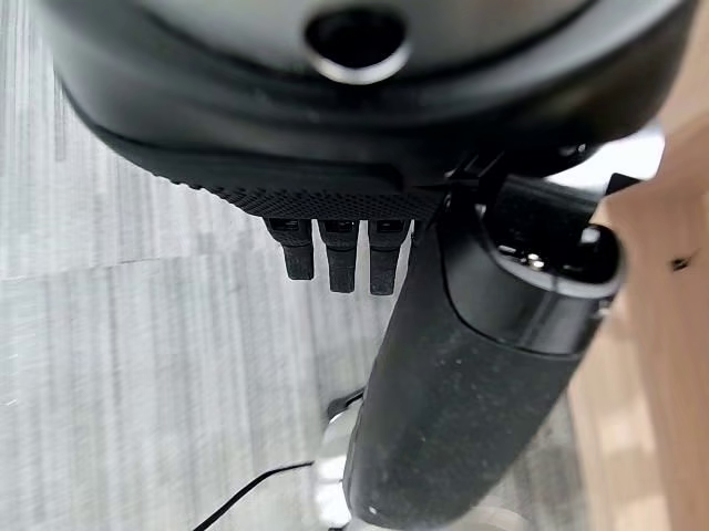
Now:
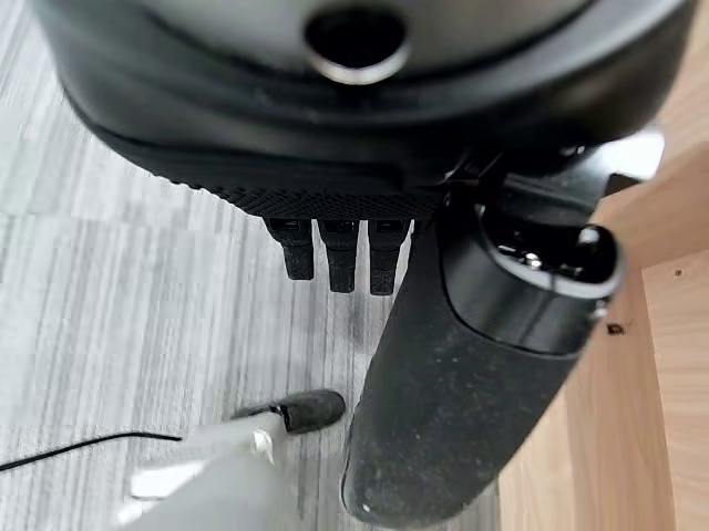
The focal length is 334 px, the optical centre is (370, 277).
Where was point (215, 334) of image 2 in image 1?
[299, 338]
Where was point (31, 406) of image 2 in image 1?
[167, 424]
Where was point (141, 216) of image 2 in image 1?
[213, 245]
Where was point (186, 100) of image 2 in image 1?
on the gripper
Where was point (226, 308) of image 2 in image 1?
[303, 313]
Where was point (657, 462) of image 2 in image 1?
out of view
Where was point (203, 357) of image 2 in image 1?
[294, 360]
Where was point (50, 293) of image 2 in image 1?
[158, 328]
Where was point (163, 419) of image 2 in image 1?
[274, 416]
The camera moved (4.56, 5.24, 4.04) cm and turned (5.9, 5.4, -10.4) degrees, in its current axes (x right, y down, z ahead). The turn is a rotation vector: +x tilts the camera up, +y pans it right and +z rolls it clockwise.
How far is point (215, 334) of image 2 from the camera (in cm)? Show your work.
In image 1: (299, 338)
Lens distortion: small
Without the rotation = (299, 338) rotated by (-5.9, -5.4, 10.4) degrees = (250, 359)
Parallax in x = 250 − 215 = 35 px
Pixels from centre = 250 − 370 = -120 px
Depth = (focal length × move right − pixels from centre × move ahead) / parallax = (334 × 4.56 − (-120) × 4.04) / 35 = (1523.04 − (-484.8)) / 35 = 2007.84 / 35 = 57.4 cm
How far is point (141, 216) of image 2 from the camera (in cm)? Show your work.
In image 1: (213, 245)
Lens distortion: small
Without the rotation = (213, 245) rotated by (-5.9, -5.4, 10.4) degrees = (180, 247)
Parallax in x = 180 − 141 = 39 px
Pixels from centre = 180 − 370 = -190 px
Depth = (focal length × move right − pixels from centre × move ahead) / parallax = (334 × 4.56 − (-190) × 4.04) / 39 = (1523.04 − (-767.6)) / 39 = 2290.64 / 39 = 58.7 cm
